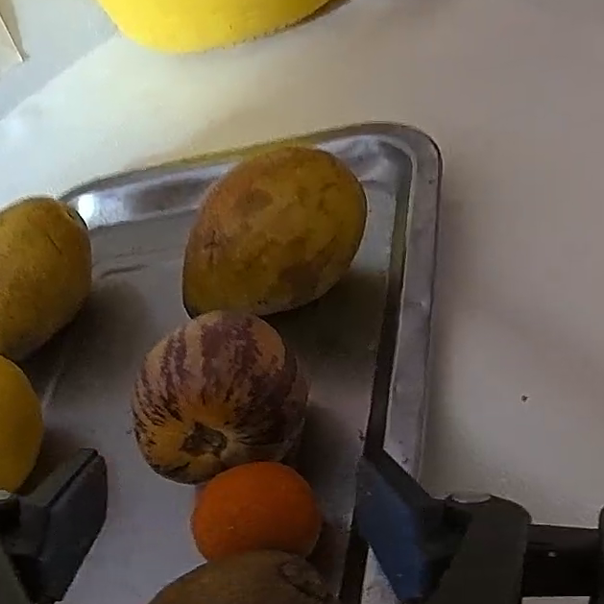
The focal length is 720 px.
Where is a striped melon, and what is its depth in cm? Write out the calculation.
Location: (220, 397)
Edges: (134, 418), (301, 370)
Span in pixels = √((301 - 134)² + (418 - 370)²) = 174 px
Real span ≈ 4.9 cm
Depth = focal length × real span / span in pixels = 720 × 4.9 / 174 = 20.3 cm
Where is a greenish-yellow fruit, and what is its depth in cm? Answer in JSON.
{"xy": [22, 284], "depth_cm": 27.5}
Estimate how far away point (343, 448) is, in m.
0.211
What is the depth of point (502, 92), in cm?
30.0
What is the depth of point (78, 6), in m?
0.500
